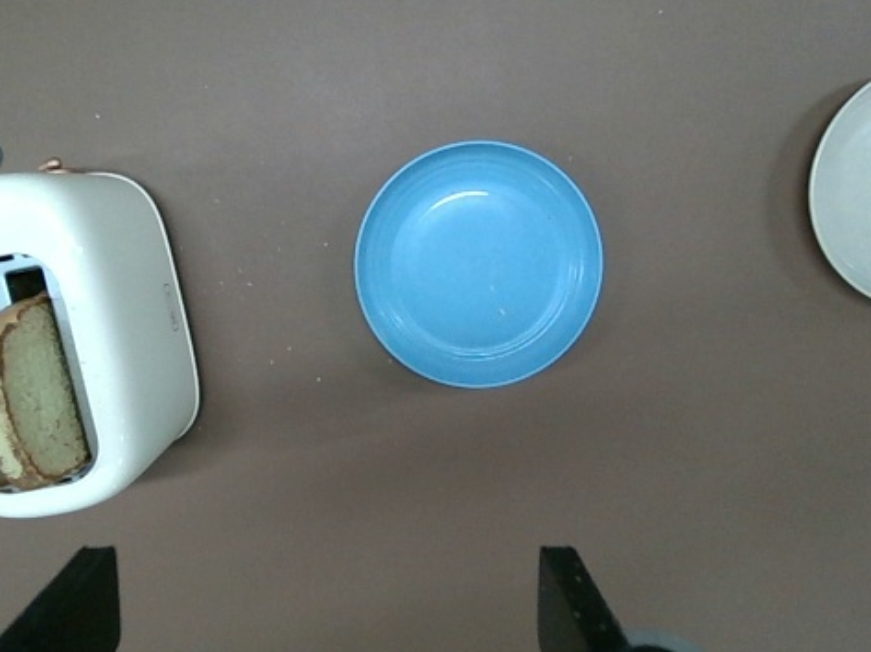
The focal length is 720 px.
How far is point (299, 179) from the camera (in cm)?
59.1
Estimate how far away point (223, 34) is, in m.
0.577
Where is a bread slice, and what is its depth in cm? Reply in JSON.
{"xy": [15, 365], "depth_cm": 40.1}
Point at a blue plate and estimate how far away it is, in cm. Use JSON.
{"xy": [477, 256], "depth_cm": 58.9}
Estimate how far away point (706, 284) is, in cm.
59.5
